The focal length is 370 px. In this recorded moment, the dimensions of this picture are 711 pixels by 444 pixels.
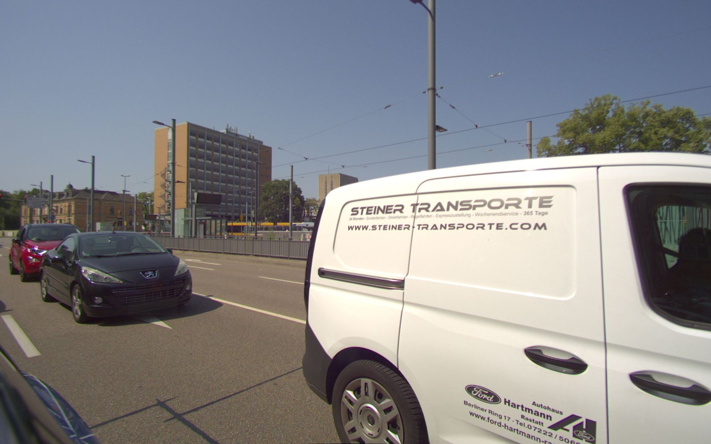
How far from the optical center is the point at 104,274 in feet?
18.5

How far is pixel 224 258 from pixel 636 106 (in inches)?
785

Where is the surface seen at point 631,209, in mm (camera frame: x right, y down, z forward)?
(1086, -43, 1427)

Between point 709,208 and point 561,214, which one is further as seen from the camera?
point 561,214

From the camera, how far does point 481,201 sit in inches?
70.8

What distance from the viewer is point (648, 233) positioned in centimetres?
138

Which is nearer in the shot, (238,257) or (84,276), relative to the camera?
(84,276)

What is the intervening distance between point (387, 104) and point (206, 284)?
8.87 meters

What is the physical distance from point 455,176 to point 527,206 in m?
0.41

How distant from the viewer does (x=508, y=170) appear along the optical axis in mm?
1770

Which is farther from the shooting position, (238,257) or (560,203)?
(238,257)

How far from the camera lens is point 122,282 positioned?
5612 mm

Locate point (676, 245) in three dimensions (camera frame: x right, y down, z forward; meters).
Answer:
(1.17, 0.09, 1.33)

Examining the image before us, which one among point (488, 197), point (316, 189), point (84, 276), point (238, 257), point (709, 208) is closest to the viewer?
point (709, 208)

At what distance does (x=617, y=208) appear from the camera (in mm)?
1480

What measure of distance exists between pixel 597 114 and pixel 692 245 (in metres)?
0.59

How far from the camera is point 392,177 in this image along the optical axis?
2302 millimetres

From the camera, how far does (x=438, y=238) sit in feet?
6.13

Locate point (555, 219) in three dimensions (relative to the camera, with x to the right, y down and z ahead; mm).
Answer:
(872, -4, 1568)

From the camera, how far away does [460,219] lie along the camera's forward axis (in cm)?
182

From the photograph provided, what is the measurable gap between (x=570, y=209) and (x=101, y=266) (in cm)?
627

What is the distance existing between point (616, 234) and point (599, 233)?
0.18ft

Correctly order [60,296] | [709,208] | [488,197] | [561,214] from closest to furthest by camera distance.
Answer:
[709,208] → [561,214] → [488,197] → [60,296]
